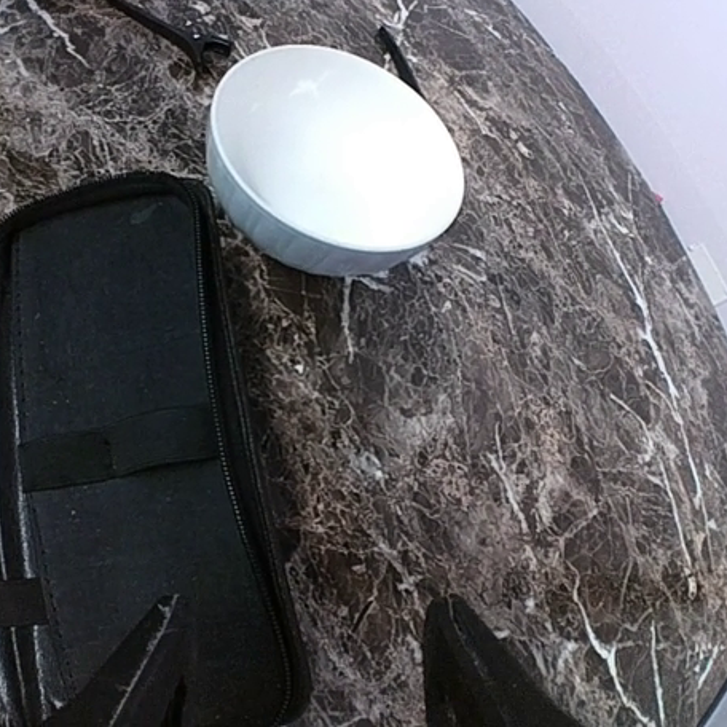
Which sits in front relative to the camera, the bowl or the black case at (45, 550)?
The black case is the nearer one.
The strap at (172, 436): how wide?
About 1.8 cm.
What is the depth value of the strap at (172, 436)?
It's about 18.5 cm away.
